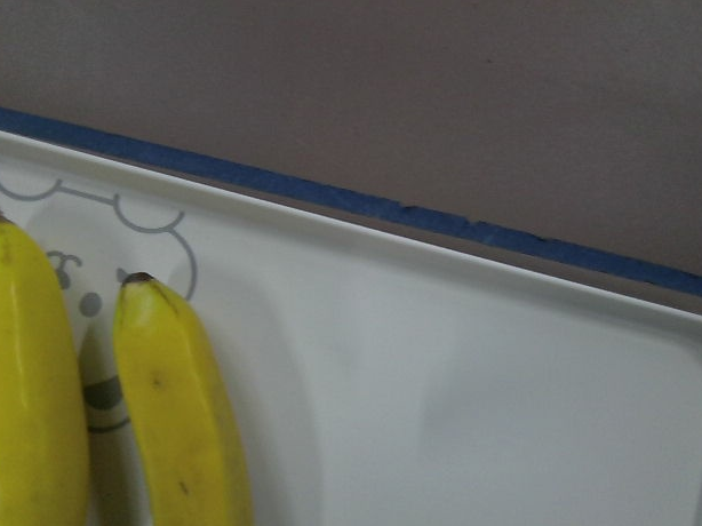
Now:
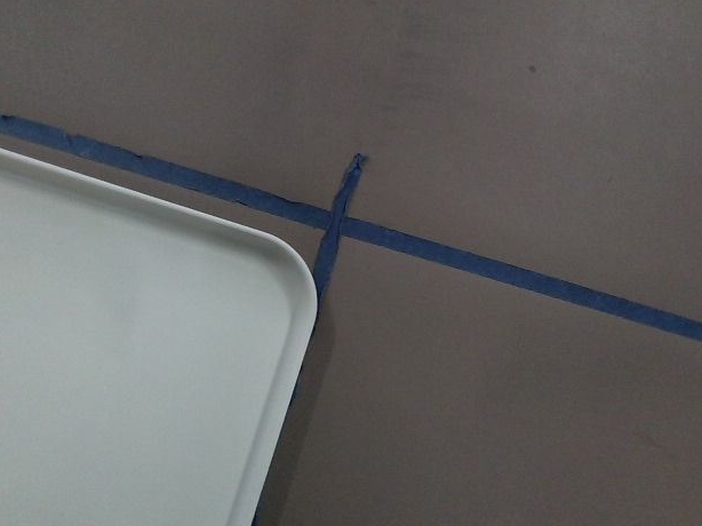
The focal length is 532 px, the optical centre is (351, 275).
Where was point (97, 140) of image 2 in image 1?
[500, 225]
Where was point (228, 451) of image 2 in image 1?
out of view
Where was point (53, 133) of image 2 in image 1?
[455, 221]
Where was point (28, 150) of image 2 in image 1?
[433, 241]
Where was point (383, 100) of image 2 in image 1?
out of view
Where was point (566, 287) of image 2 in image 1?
out of view
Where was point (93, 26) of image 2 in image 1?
[481, 107]
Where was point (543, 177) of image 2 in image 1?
out of view
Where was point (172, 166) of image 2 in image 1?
[576, 248]
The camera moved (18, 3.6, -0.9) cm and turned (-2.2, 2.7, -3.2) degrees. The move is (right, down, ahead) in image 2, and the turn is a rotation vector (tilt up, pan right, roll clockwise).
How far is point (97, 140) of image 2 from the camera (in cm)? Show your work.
Match in image 1: (500, 225)
Lens distortion: small
With the camera's turn undone = (500, 225) rotated by (2.2, -2.7, 3.2) degrees = (477, 213)
Shift in x = 477 − 97 = 380 px
Pixels from centre = 477 − 351 = 126 px
Depth = (focal length × move right − pixels from centre × move ahead) ÷ shift = (532 × 18 − 126 × (-0.9)) ÷ 380 = (9576 − (-113.4)) ÷ 380 = 9689.4 ÷ 380 = 25.5 cm
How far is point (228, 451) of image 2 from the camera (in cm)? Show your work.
Match in image 1: out of view, so can't triangulate
Depth ≈ 24.9 cm
